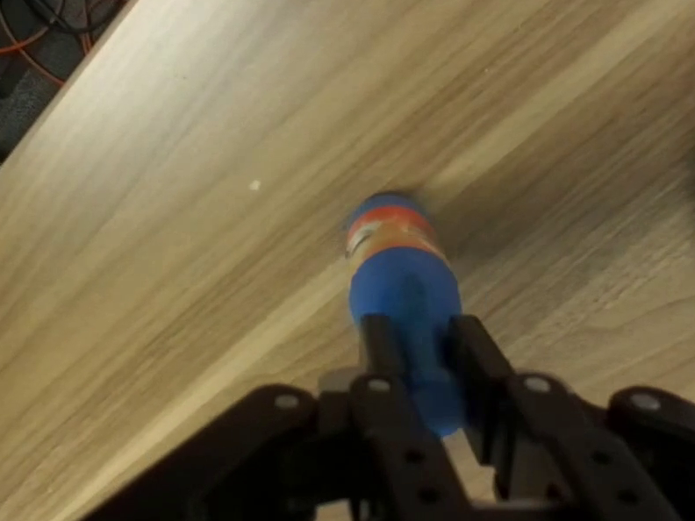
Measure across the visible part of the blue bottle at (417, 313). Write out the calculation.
Real span ~ 3.1 cm
Edges: (352, 318), (462, 311)
Span in the image = sqrt((462 - 352)**2 + (318 - 311)**2) = 110 px
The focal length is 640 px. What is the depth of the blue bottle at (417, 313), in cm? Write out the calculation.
Depth = focal length * real span / span in the image = 640 * 3.1 / 110 = 18.0 cm
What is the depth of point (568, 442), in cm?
10.1
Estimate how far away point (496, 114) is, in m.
0.224
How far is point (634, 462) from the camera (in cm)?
9.7
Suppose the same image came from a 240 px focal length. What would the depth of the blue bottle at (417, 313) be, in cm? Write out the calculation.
Depth = focal length * real span / span in the image = 240 * 3.1 / 110 = 6.8 cm
